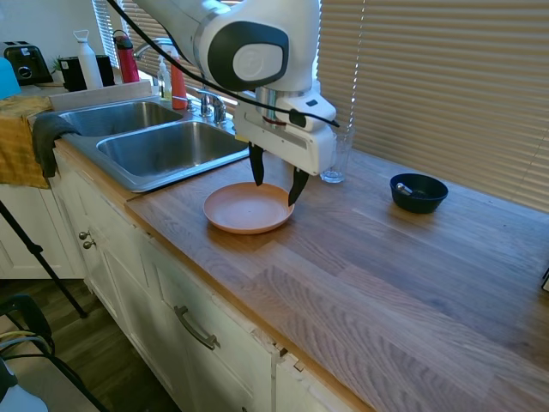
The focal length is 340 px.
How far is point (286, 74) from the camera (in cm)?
46.8
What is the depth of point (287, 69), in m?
0.455
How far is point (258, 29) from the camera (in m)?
0.401
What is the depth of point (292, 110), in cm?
49.1
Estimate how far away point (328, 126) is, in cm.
51.5
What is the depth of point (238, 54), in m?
0.401
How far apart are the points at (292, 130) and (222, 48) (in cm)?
16.3
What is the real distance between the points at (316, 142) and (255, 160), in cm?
17.2
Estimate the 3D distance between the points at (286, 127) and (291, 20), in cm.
15.5
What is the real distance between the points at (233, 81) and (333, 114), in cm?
16.2
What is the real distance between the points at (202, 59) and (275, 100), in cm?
12.1
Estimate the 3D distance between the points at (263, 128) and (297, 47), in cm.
15.5
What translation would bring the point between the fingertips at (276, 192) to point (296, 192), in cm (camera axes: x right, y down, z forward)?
3.5, 0.2, -5.5
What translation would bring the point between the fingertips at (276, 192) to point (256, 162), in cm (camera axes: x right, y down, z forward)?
-3.7, -5.6, -1.7
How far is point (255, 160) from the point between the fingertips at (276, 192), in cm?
7.5
